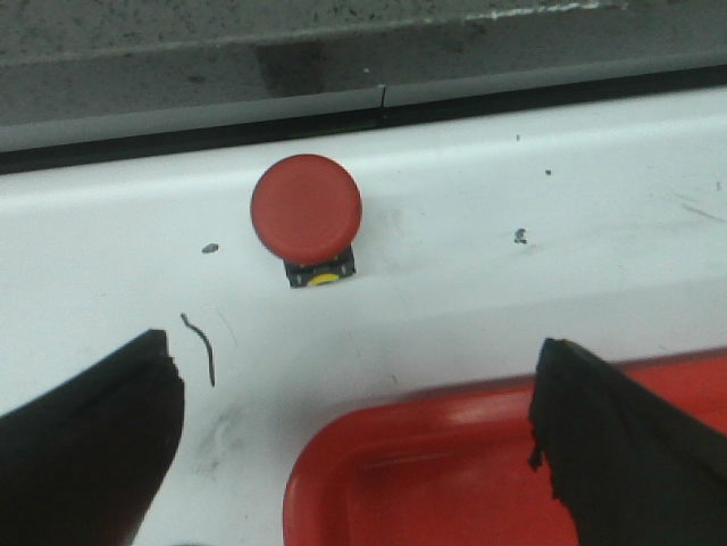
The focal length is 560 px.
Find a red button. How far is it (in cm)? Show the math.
Pixel: (307, 198)
Edge pixels: (251, 209), (361, 209)
Size in pixels = 361 - 251 = 110 px
True size ~ 3.8 cm
Depth = focal length * true size / size in pixels = 560 * 3.8 / 110 = 19.3 cm
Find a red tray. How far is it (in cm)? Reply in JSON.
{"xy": [429, 471], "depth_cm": 23.9}
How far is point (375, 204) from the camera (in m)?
0.269
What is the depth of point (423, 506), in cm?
23.7
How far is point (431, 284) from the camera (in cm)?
25.9
